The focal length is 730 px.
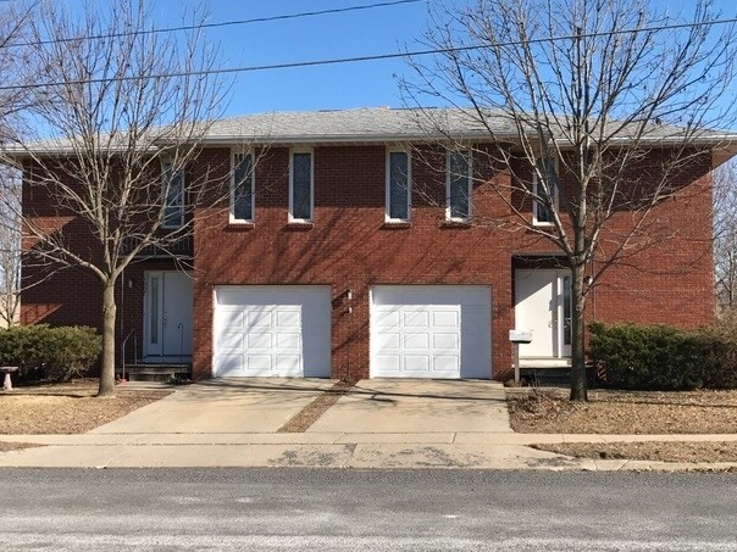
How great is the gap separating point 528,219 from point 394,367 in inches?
186

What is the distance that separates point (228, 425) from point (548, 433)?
511 centimetres

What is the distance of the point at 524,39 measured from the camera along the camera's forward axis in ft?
40.3

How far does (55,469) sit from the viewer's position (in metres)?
9.15

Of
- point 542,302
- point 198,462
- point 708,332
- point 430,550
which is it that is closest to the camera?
point 430,550

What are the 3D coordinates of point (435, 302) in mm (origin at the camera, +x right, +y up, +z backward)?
(1577, -637, -17247)

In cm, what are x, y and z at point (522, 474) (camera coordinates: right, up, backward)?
(181, -234, -854)

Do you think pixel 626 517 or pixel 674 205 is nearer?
pixel 626 517

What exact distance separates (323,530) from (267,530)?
1.60ft

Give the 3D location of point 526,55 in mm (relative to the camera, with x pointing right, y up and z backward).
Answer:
(2661, 3720, -12291)

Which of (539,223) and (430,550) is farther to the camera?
(539,223)

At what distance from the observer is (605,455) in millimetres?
9248

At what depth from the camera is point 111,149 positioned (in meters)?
14.5

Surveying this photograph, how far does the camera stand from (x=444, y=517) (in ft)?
21.8

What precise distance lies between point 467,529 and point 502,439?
4405mm

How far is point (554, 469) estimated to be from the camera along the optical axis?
8.74 metres

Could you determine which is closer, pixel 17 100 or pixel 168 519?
pixel 168 519

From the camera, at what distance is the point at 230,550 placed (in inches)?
223

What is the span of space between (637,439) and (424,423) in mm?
3282

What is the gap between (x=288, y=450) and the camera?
1004 cm

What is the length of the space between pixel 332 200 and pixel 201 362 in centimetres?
500

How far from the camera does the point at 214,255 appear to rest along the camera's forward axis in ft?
57.4

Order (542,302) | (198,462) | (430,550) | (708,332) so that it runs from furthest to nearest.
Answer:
(542,302) → (708,332) → (198,462) → (430,550)
